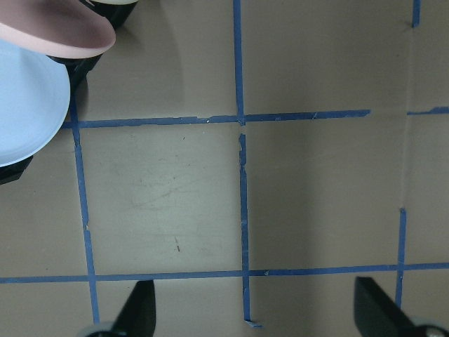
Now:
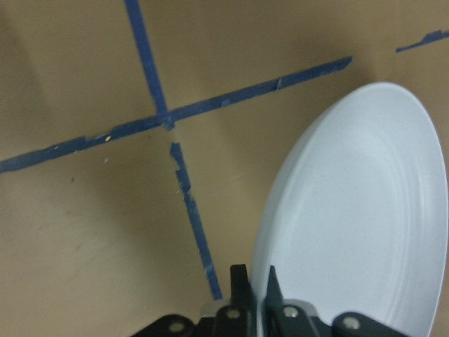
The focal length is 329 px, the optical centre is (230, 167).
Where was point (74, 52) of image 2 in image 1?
[205, 72]
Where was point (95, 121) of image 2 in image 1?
[205, 110]
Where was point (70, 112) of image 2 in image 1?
[194, 102]
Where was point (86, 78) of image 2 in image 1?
[207, 87]
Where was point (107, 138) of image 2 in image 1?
[207, 121]
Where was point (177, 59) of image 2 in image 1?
[257, 87]
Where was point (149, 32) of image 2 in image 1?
[245, 70]
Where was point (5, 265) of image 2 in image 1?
[135, 175]
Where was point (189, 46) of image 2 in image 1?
[264, 81]
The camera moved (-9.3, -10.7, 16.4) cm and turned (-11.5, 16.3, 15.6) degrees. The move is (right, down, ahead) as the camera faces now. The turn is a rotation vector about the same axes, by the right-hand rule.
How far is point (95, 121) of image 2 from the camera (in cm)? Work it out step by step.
Match in image 1: (205, 110)
Lens distortion: small
Without the rotation = (205, 110) rotated by (11.5, -16.3, -15.6) degrees = (76, 56)
Parallax in y = 56 - 121 = -65 px
Pixels from centre = 56 - 167 = -111 px
Depth = (focal length * move down - pixels from centre * move ahead) / parallax = (329 * (-10.7) - (-111) * 16.4) / (-65) = (-3520.3 - (-1820.4)) / (-65) = -1699.9 / (-65) = 26.2 cm
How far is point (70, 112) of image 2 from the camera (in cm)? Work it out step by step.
Match in image 1: (194, 102)
Lens distortion: small
Without the rotation = (194, 102) rotated by (11.5, -16.3, -15.6) degrees = (59, 49)
Parallax in y = 49 - 112 = -63 px
Pixels from centre = 49 - 167 = -118 px
Depth = (focal length * move down - pixels from centre * move ahead) / parallax = (329 * (-10.7) - (-118) * 16.4) / (-63) = (-3520.3 - (-1935.2)) / (-63) = -1585.1 / (-63) = 25.2 cm
